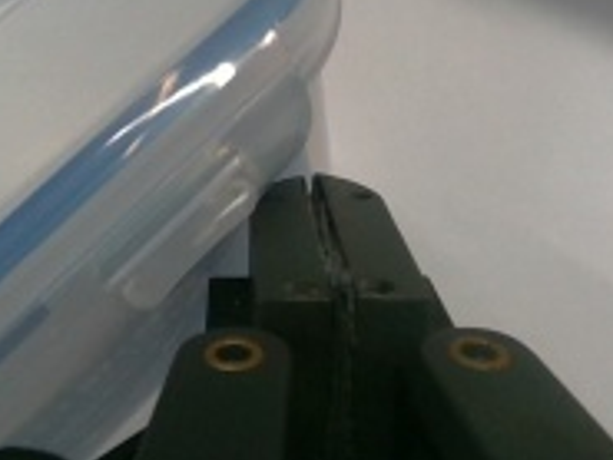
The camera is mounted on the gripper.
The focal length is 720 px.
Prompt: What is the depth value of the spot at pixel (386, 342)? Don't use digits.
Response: Eight centimetres

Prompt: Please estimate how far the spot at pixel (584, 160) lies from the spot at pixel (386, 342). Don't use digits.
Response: Eight centimetres

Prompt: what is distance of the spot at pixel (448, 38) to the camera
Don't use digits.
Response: Fifteen centimetres

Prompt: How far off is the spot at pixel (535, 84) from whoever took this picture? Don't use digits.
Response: Fifteen centimetres

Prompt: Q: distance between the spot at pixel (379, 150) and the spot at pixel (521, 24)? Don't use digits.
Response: Four centimetres

